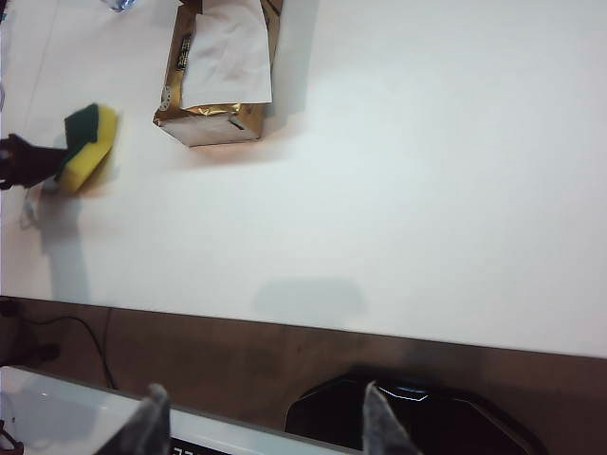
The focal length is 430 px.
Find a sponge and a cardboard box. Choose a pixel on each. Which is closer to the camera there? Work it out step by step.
Sponge: pixel (89, 127), depth: about 54.3 cm
Cardboard box: pixel (210, 123), depth: about 41.0 cm
Depths: 41.0 < 54.3
Closer: cardboard box
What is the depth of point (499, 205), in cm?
30.8
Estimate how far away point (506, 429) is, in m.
0.841
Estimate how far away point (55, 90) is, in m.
0.644
